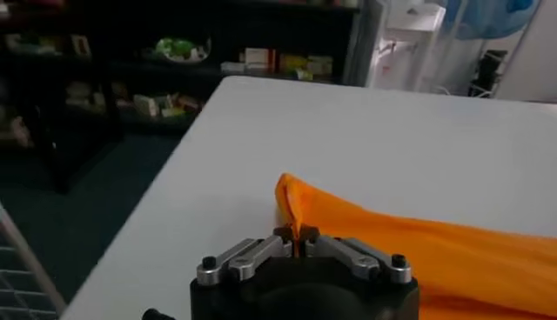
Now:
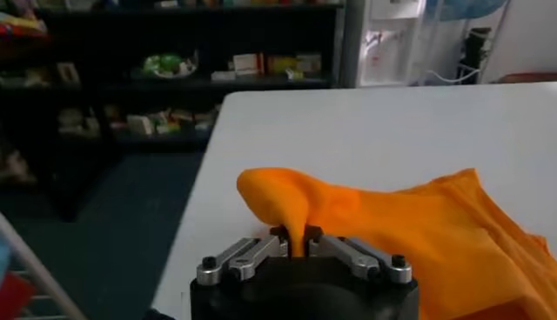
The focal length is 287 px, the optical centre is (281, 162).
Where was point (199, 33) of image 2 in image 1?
[215, 22]
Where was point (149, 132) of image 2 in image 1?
[153, 114]
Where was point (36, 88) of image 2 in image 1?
[46, 56]
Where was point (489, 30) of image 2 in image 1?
[505, 53]
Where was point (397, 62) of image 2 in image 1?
[407, 74]
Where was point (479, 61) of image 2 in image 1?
[492, 83]
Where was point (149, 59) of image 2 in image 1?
[161, 41]
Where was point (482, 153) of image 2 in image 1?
[470, 163]
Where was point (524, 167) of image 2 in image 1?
[510, 182]
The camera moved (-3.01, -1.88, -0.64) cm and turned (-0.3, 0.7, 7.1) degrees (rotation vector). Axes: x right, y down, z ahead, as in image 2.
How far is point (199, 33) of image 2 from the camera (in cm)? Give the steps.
Same point in image 1: (215, 22)
Lens distortion: small
With the camera's turn undone = (215, 22) rotated by (0.3, -0.7, -7.1) degrees = (194, 29)
Disparity in x = 194 − 199 = -5 px, too small to triangulate
Depth by eye ≈ 168.9 cm
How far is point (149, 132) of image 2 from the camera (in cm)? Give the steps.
Same point in image 1: (153, 114)
Lens distortion: small
With the camera's turn undone = (153, 114) rotated by (0.3, -0.7, -7.1) degrees = (144, 129)
Disparity in x = 144 − 149 = -5 px, too small to triangulate
Depth by eye ≈ 185.3 cm
